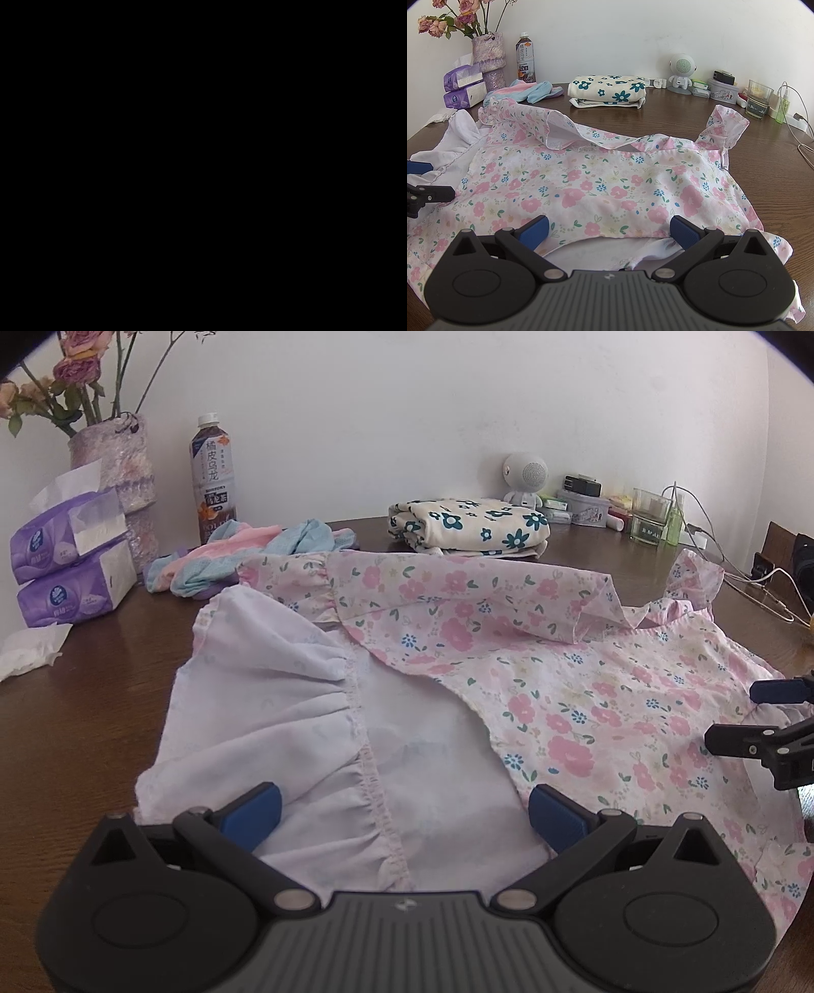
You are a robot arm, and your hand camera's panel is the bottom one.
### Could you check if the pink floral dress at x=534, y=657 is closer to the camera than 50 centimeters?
yes

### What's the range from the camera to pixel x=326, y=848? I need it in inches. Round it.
roughly 5 inches

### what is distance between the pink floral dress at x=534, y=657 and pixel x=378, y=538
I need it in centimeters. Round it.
roughly 32 centimeters

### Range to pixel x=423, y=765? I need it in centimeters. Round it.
roughly 17 centimeters

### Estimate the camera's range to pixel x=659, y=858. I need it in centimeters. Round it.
roughly 6 centimeters

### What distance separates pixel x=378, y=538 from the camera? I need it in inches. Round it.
roughly 18 inches

